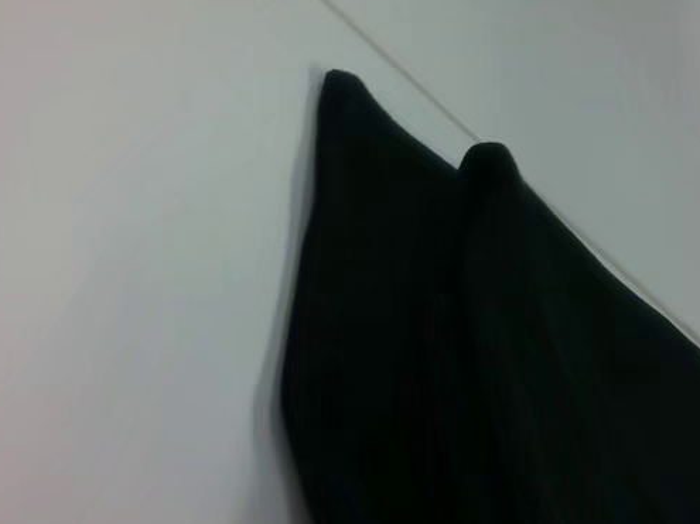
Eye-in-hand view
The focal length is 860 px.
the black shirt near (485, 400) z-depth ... 25.9 centimeters
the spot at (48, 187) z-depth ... 18.9 centimeters
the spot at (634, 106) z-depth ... 52.7 centimeters
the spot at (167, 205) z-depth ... 21.3 centimeters
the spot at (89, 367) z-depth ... 17.7 centimeters
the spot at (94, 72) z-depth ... 21.4 centimeters
